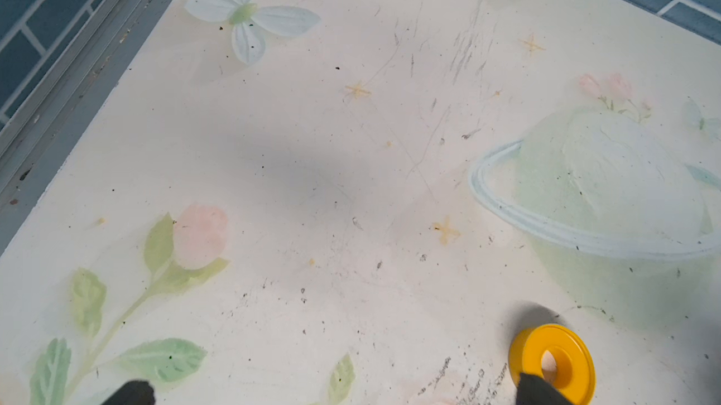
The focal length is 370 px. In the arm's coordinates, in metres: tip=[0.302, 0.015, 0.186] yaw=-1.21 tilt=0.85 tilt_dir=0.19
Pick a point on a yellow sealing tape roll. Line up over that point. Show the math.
Yellow sealing tape roll: pixel (549, 338)
Where the gripper would land: (283, 346)
Gap right in the image ≈ 0.195 m
Gap up in the image ≈ 0.003 m
Image right, in the arm's axes = (cos(yaw), sin(yaw)) = (cos(-1.21), sin(-1.21)) = (0.353, -0.936)
Image up, in the arm's axes = (-sin(yaw), cos(yaw)) = (0.936, 0.353)
Move = gap right × image right + gap up × image up = 0.195 × (0.353, -0.936) + 0.003 × (0.936, 0.353) = (0.072, -0.181) m
Target = tip + move = (0.302, 0.015) + (0.072, -0.181) = (0.374, -0.166) m
Length of the move = √(0.072² + (-0.181)²) = 0.195 m
Lined up already (within 0.02 m)? 0.195 ≥ 0.02, so no
